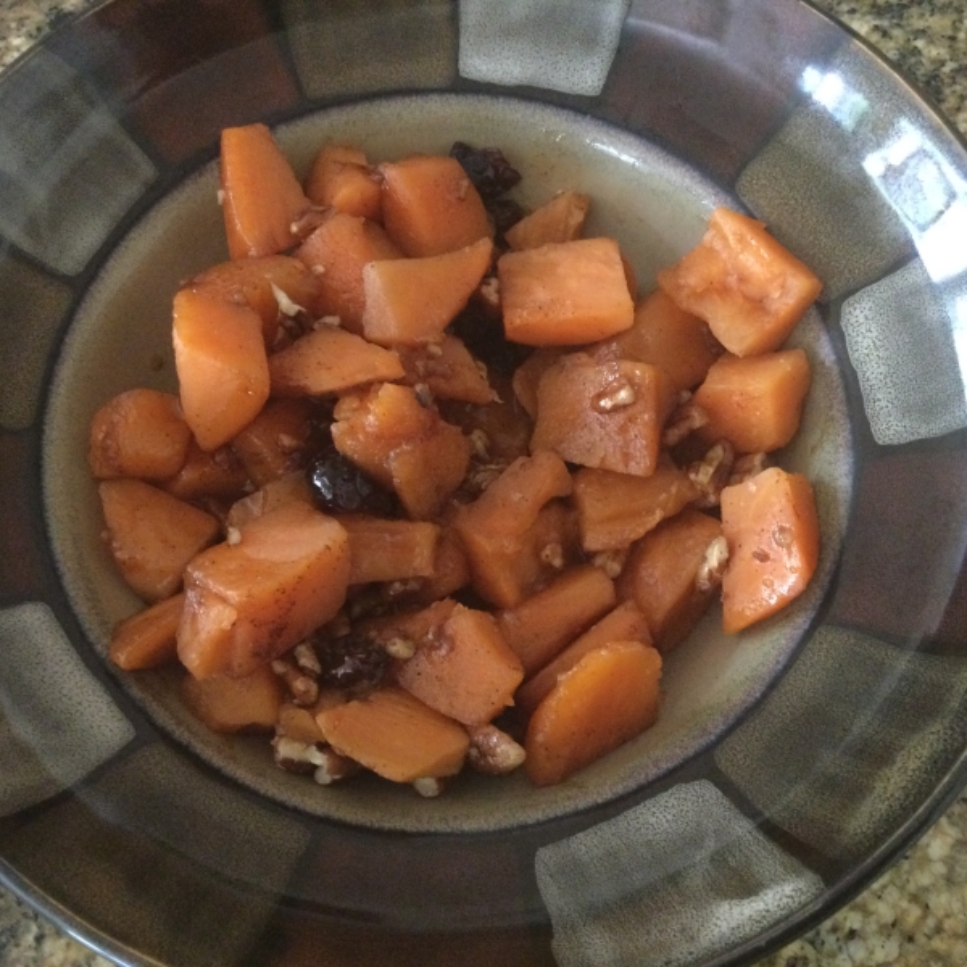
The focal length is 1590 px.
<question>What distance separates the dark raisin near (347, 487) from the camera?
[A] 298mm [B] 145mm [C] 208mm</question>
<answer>[A] 298mm</answer>
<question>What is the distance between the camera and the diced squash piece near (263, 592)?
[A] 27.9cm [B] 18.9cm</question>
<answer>[A] 27.9cm</answer>
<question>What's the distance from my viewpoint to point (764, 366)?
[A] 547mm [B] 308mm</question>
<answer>[B] 308mm</answer>
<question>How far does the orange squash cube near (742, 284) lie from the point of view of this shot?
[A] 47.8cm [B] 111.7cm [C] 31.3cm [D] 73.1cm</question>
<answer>[C] 31.3cm</answer>
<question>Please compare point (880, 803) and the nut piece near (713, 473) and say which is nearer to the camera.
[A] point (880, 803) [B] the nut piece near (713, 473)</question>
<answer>[A] point (880, 803)</answer>
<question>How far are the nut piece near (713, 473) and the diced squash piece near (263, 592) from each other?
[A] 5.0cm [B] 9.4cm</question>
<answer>[B] 9.4cm</answer>
